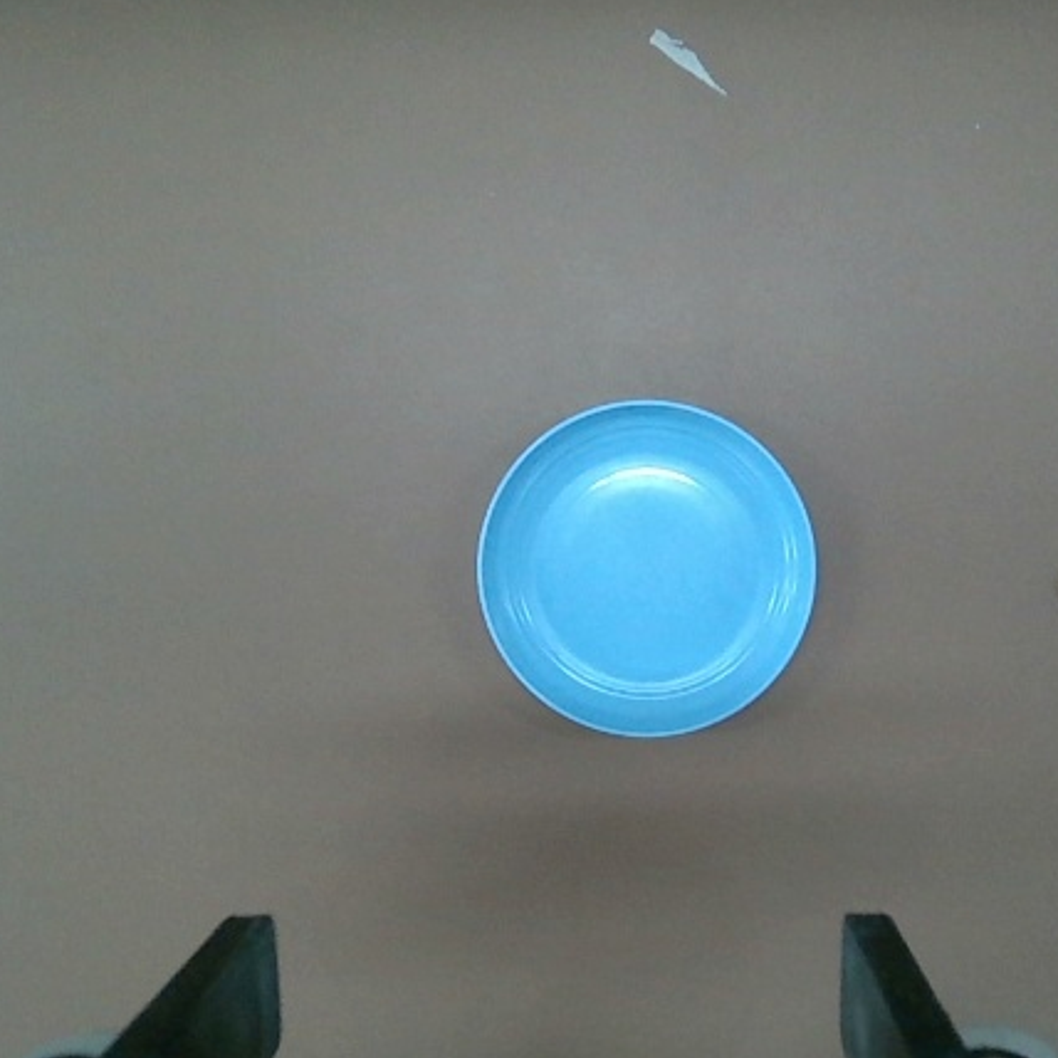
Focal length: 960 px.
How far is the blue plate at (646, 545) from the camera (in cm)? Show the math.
Actual size ≈ 19.6 cm
Opposite edges: (478, 568), (814, 568)
Size in the image = 814 - 478 = 336 px
Distance = focal length * actual size / size in the image = 960 * 19.6 / 336 = 56.0 cm
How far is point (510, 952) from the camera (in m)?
0.61
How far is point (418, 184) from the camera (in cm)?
56.6
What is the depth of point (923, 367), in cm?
56.8
